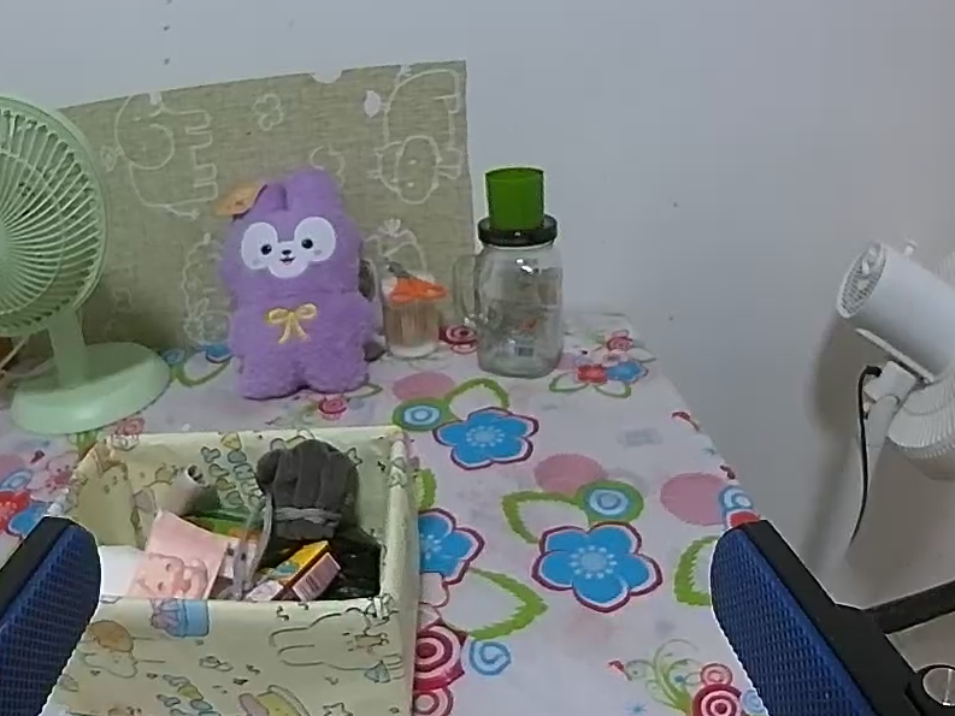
For someone behind the camera facing the same way, is the green desk fan @ (x=1, y=237) on their right-hand side?
A: yes B: no
B
Is more or less of the green desk fan @ (x=1, y=237) found on the photo's left half than on its right half?
A: more B: less
A
In image pixels, stepping by dx = x of the purple plush toy minus x of the green lid moves you which way, right or left?
A: right B: left
B
If a person described the green lid as being to the left of the purple plush toy here, did they get it right?
A: yes B: no
B
